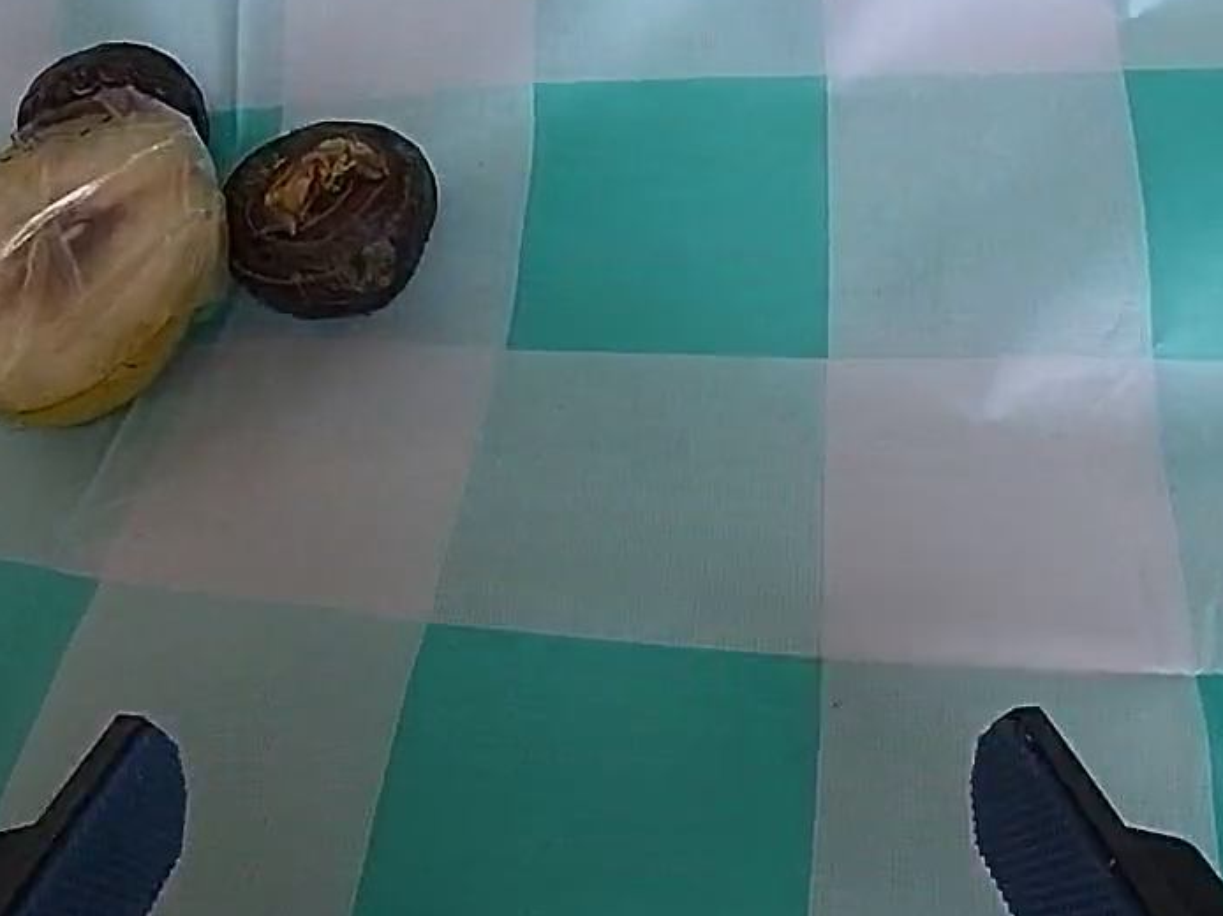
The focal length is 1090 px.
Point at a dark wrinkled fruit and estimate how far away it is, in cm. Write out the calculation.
Pixel: (333, 205)
Endpoints: (228, 220), (434, 220)
Size in the image = 434 - 228 = 206 px
Actual size ≈ 3.8 cm
Distance from the camera = focal length · actual size / size in the image = 1090 · 3.8 / 206 = 20.1 cm
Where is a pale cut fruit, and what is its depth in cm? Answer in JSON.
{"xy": [80, 243], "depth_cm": 18.0}
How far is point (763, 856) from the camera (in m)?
0.13
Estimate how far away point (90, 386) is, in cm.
17.6
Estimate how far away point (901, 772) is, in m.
0.14
